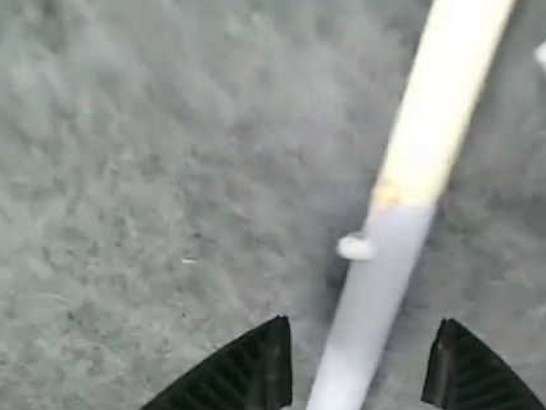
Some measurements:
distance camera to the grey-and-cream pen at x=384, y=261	112mm.
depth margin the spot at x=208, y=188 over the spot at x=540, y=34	22mm.
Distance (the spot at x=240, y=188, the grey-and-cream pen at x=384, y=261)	33mm.
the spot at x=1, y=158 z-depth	125mm.
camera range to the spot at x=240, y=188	120mm.
